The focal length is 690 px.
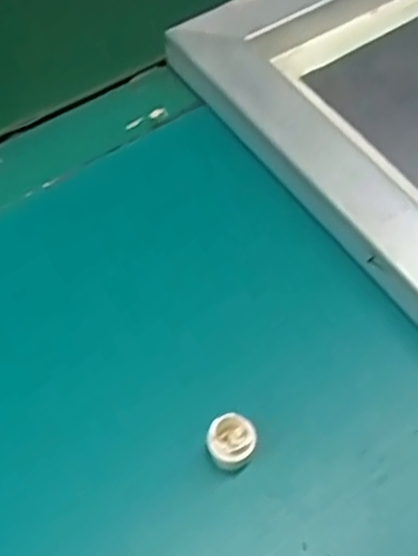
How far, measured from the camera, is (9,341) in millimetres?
400

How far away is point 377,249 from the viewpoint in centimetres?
35.5

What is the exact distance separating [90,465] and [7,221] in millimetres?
147

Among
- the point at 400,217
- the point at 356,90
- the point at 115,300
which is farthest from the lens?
the point at 356,90

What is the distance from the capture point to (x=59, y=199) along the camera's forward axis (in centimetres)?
41.1

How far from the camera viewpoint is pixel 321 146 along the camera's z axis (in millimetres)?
391

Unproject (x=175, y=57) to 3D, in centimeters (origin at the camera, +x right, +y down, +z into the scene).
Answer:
(-2.1, -14.0, 45.5)

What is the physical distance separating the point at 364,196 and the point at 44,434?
0.223 m

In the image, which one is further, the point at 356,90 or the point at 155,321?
the point at 356,90

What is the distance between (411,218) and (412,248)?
0.063 feet

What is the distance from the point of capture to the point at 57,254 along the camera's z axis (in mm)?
404

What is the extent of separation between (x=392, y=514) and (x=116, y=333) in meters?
0.190

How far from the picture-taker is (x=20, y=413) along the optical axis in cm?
39.2

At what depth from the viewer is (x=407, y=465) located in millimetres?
370

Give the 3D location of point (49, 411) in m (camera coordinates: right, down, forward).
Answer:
(-0.091, 0.077, 0.395)

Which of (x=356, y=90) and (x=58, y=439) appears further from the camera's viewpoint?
(x=356, y=90)

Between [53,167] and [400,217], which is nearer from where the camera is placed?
[400,217]

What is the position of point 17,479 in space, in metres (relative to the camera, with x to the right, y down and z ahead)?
(-0.106, 0.112, 0.381)

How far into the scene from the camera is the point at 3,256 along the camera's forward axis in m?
0.403

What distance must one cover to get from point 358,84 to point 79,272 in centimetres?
22.4

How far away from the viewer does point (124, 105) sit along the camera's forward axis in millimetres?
455

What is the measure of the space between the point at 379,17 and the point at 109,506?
362 millimetres

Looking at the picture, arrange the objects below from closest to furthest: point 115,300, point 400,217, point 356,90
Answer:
point 400,217
point 115,300
point 356,90
